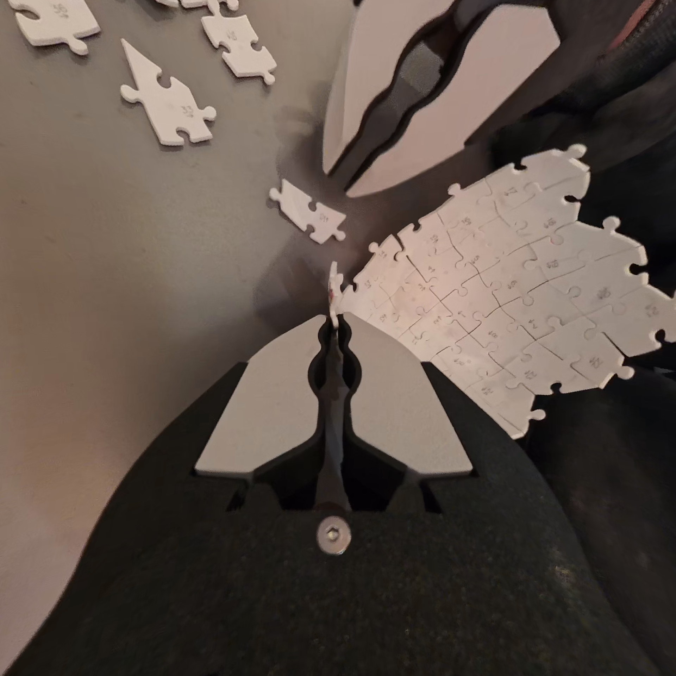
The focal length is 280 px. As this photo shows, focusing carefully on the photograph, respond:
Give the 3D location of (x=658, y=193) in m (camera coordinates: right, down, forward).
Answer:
(0.253, -0.114, 0.224)

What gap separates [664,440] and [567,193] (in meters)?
0.273

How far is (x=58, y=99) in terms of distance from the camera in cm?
10.9

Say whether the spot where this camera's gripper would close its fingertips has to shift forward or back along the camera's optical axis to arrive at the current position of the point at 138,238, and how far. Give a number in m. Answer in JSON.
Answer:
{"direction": "back", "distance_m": 0.025}

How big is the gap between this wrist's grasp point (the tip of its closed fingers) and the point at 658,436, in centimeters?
32.3

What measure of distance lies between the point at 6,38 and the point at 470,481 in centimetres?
20.8

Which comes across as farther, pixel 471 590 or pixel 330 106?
pixel 330 106

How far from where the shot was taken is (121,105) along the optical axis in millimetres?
119

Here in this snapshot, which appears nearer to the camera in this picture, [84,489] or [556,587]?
[556,587]

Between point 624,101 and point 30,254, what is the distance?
1.087ft

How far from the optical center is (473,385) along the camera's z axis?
0.543 feet

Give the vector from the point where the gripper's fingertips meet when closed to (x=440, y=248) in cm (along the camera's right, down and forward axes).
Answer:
(6.2, -4.3, 2.3)

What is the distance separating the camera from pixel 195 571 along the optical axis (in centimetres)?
4.5

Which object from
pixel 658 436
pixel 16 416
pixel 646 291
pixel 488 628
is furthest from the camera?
pixel 658 436

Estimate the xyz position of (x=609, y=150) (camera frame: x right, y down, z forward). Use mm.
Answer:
(199, -137, 208)

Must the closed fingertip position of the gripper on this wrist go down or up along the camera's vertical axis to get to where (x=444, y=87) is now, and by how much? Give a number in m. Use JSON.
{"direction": "up", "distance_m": 0.090}

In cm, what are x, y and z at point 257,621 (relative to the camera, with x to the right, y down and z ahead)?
(-1.1, 4.0, 4.0)

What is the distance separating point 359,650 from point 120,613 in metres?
0.034

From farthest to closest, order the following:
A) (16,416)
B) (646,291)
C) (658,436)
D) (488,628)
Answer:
(658,436)
(646,291)
(16,416)
(488,628)

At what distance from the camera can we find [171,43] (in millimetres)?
131

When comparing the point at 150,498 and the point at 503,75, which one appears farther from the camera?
the point at 503,75

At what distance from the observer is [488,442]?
0.069 meters

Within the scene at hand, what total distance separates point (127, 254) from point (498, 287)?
0.185m

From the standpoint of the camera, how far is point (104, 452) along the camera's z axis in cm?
10.7

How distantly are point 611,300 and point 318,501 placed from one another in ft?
0.562

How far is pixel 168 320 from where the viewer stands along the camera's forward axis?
12.1 cm

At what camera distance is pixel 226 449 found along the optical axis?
6.7 centimetres
